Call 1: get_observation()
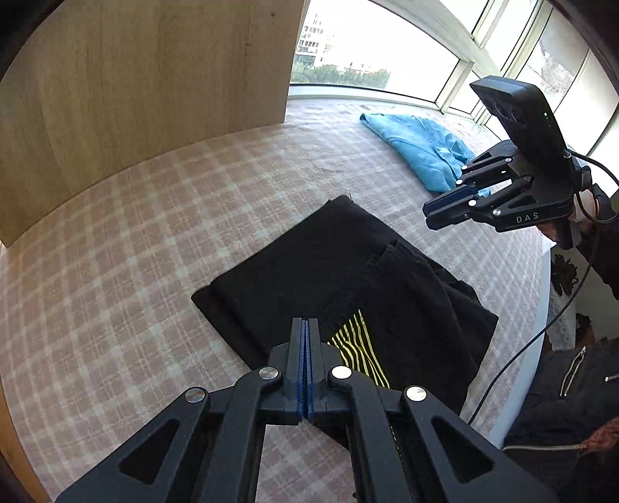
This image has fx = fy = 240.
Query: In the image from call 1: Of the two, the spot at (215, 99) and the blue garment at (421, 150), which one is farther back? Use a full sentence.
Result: Measured from the camera, the farther of the spot at (215, 99) and the blue garment at (421, 150) is the blue garment at (421, 150).
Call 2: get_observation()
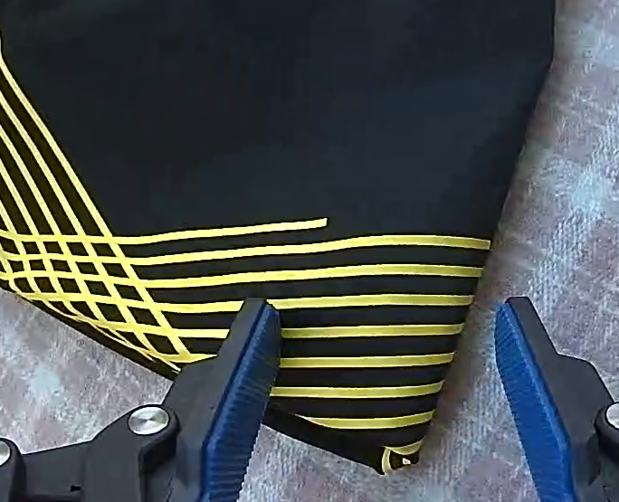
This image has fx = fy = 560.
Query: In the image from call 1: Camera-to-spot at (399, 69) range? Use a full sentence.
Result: Along the camera's viewing axis, the spot at (399, 69) is 24.4 inches out.
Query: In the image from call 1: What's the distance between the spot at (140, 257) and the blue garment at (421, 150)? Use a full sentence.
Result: A straight line from the spot at (140, 257) to the blue garment at (421, 150) would be 20.5 inches long.
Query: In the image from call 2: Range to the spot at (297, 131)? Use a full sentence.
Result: The camera sees the spot at (297, 131) at a depth of 6.5 inches.
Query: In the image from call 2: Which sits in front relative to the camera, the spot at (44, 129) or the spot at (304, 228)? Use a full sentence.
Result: Between the spot at (44, 129) and the spot at (304, 228), the one that comes first in depth is the spot at (304, 228).
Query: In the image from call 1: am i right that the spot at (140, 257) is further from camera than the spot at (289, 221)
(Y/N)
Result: N
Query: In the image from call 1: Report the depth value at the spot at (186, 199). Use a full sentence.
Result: The camera is separated from the spot at (186, 199) by 10.0 inches.
